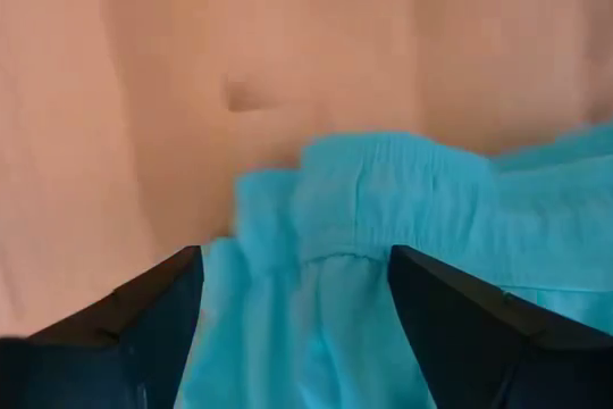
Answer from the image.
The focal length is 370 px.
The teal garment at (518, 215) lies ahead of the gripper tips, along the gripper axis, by 1 inch.
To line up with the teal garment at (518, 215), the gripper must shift right.
